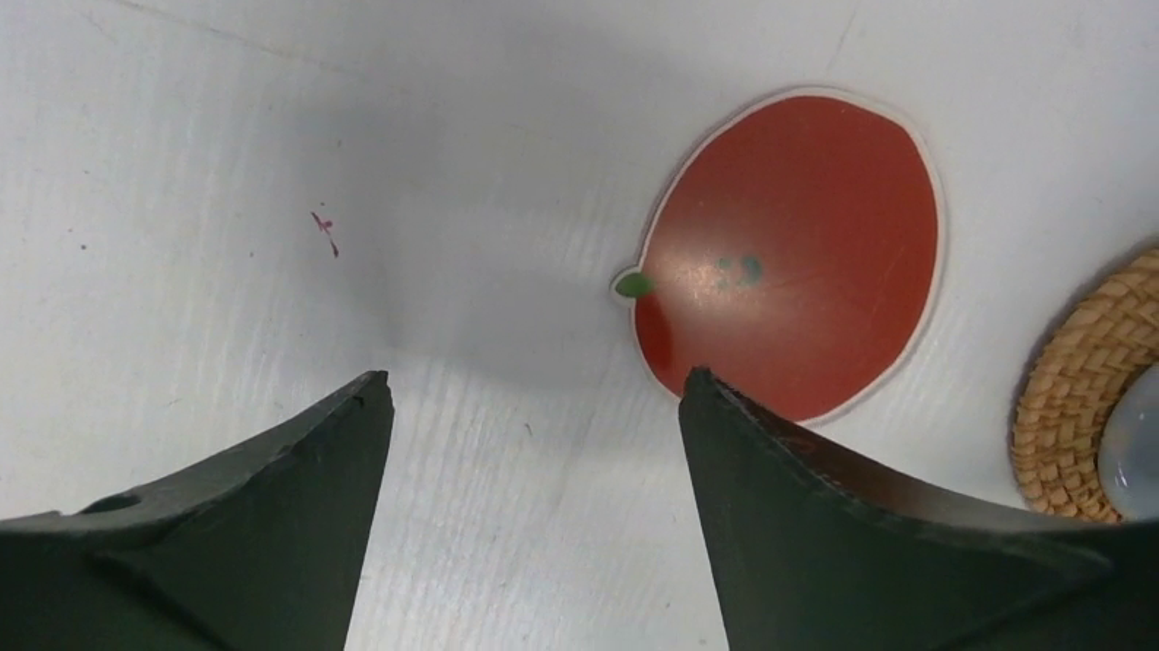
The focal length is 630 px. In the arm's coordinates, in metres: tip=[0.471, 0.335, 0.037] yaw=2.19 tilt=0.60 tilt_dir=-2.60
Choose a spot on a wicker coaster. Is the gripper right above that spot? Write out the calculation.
Wicker coaster: at (1101, 351)
Spot straight below the gripper: (533, 362)
Error right in the picture ≈ 0.146 m
Error up in the picture ≈ 0.002 m
Picture right, in the arm's axes = (cos(yaw), sin(yaw)) = (cos(2.19), sin(2.19)) = (-0.580, 0.814)
Picture up, in the arm's axes = (-sin(yaw), cos(yaw)) = (-0.814, -0.580)
Move = error right · picture right + error up · picture up = 0.146 · (-0.580, 0.814) + 0.002 · (-0.814, -0.580) = (-0.086, 0.118) m
Target = tip + move = (0.471, 0.335) + (-0.086, 0.118) = (0.385, 0.453) m
Distance to move = √((-0.086)² + 0.118²) = 0.146 m
Lined up (within 0.02 m)? 0.146 ≥ 0.02, so no
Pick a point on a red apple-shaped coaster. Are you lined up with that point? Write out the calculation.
Red apple-shaped coaster: at (778, 289)
Spot straight below the gripper: (533, 362)
Error right in the picture ≈ 0.061 m
Error up in the picture ≈ 0.018 m
Picture right, in the arm's axes = (cos(yaw), sin(yaw)) = (cos(2.19), sin(2.19)) = (-0.580, 0.814)
Picture up, in the arm's axes = (-sin(yaw), cos(yaw)) = (-0.814, -0.580)
Move = error right · picture right + error up · picture up = 0.061 · (-0.580, 0.814) + 0.018 · (-0.814, -0.580) = (-0.050, 0.039) m
Target = tip + move = (0.471, 0.335) + (-0.050, 0.039) = (0.421, 0.374) m
Distance to move = √((-0.050)² + 0.039²) = 0.063 m
Lined up (within 0.02 m)? 0.063 ≥ 0.02, so no
